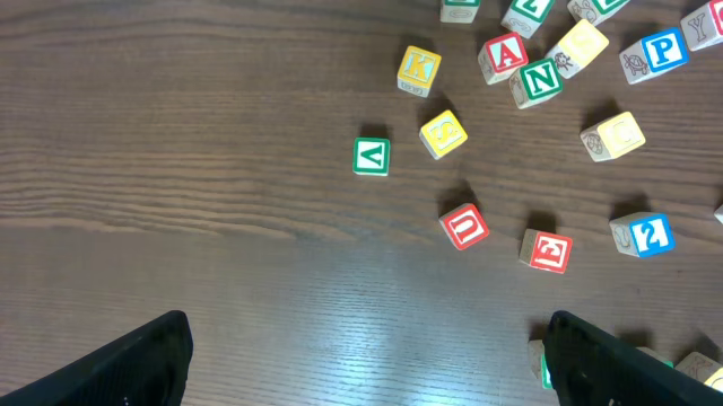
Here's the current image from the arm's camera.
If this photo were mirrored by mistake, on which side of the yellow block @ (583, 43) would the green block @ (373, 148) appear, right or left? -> right
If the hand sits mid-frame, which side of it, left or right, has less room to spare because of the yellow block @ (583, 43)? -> right
